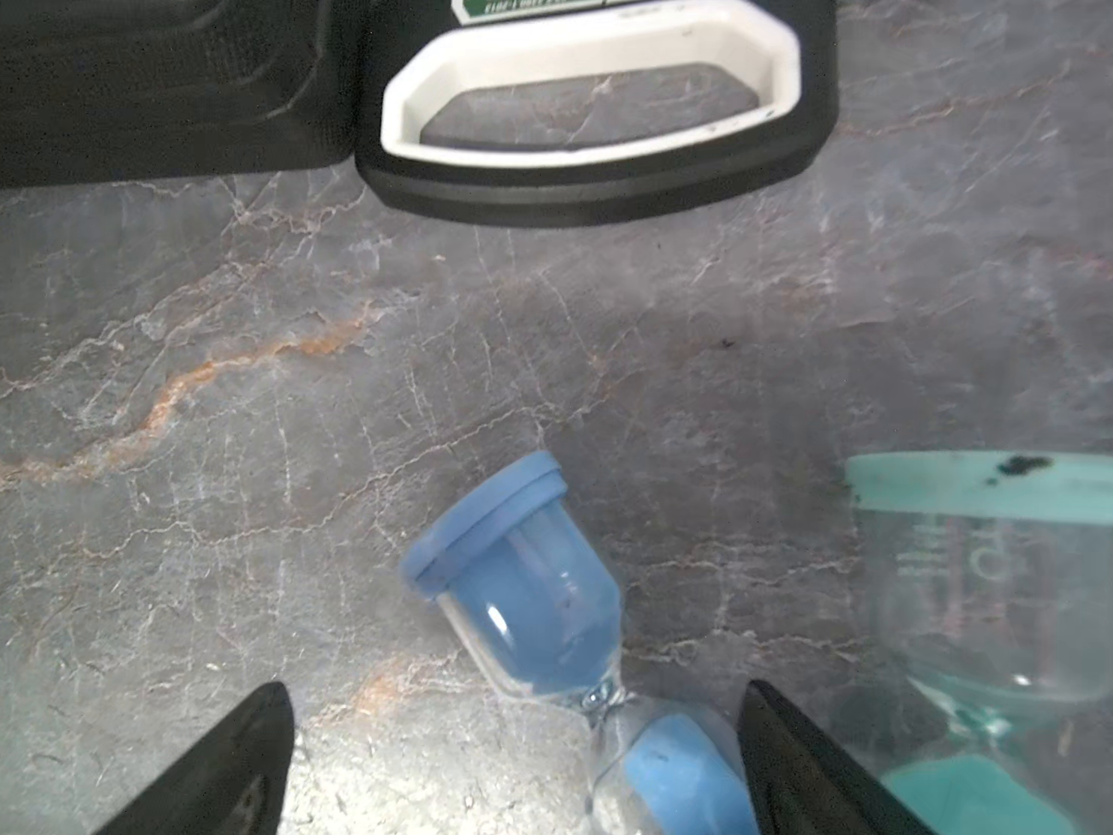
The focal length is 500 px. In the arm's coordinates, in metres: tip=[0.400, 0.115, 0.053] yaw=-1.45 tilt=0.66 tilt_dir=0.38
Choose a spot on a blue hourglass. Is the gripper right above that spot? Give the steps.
Blue hourglass: pixel (526, 592)
Where the gripper would land: (533, 698)
Offset right in the picture: about 0.000 m
Offset up in the picture: about 0.022 m
Picture right, in the arm's axes = (cos(yaw), sin(yaw)) = (cos(-1.45), sin(-1.45)) = (0.121, -0.993)
Picture up, in the arm's axes = (-sin(yaw), cos(yaw)) = (0.993, 0.121)
Move = offset right * picture right + offset up * picture up = 0.000 * (0.121, -0.993) + 0.022 * (0.993, 0.121) = (0.022, 0.003) m
Goal = tip + move = (0.400, 0.115) + (0.022, 0.003) = (0.422, 0.118) m
Length of the move = sqrt(0.022^2 + 0.003^2) = 0.022 m
Lined up (within 0.02 m)? 0.022 >= 0.02, so no
